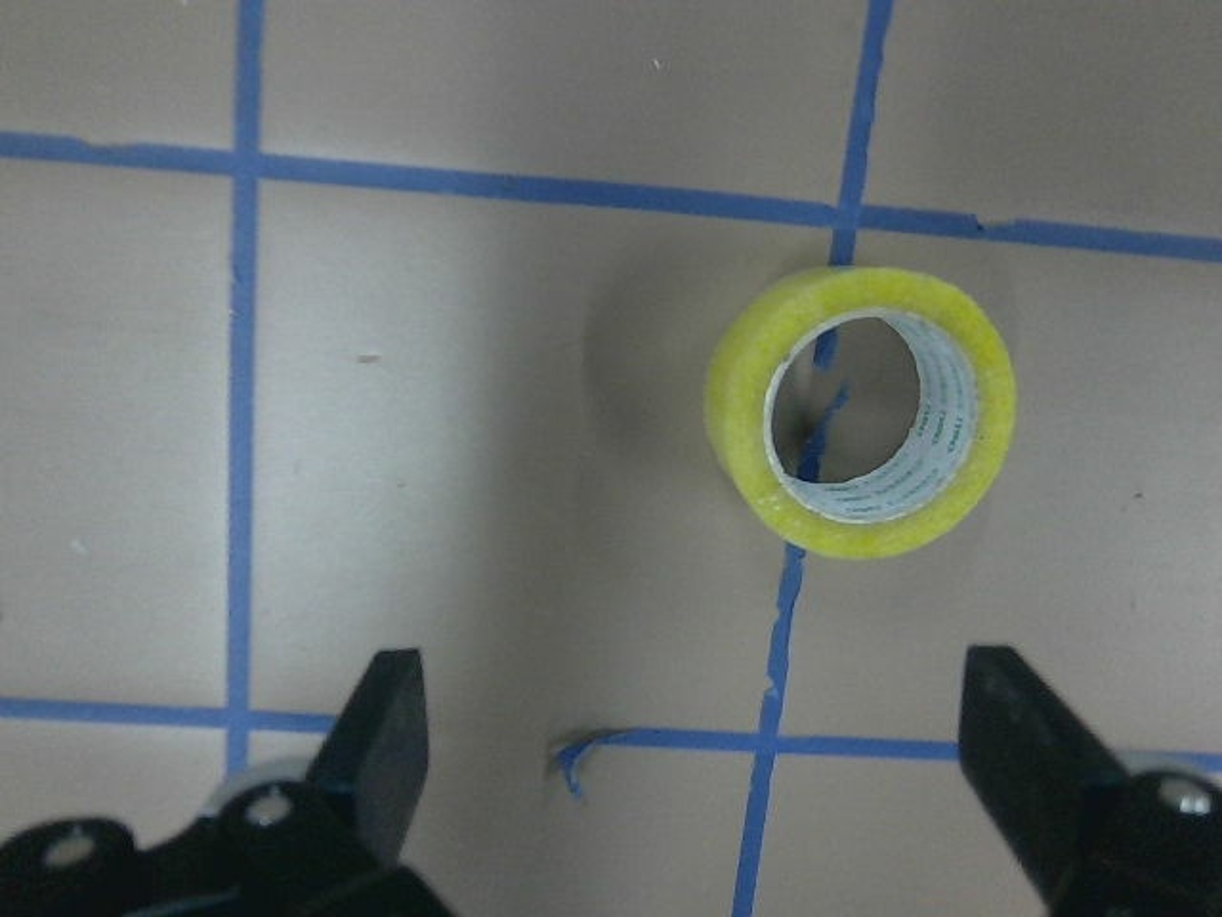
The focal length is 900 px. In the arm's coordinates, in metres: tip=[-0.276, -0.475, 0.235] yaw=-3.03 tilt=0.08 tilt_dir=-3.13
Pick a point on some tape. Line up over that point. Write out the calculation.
Tape: at (881, 514)
Spot straight below the gripper: (624, 432)
Offset right in the image ≈ 0.104 m
Offset up in the image ≈ -0.031 m
Image right, in the arm's axes = (cos(yaw), sin(yaw)) = (cos(-3.03), sin(-3.03)) = (-0.994, -0.111)
Image up, in the arm's axes = (-sin(yaw), cos(yaw)) = (0.111, -0.994)
Move = offset right × image right + offset up × image up = 0.104 × (-0.994, -0.111) + (-0.031) × (0.111, -0.994) = (-0.107, 0.019) m
New position = tip + move = (-0.276, -0.475) + (-0.107, 0.019) = (-0.383, -0.456) m
Length of the move = √((-0.107)² + 0.019²) = 0.109 m
Already lined up (within 0.02 m)? 0.109 ≥ 0.02, so no
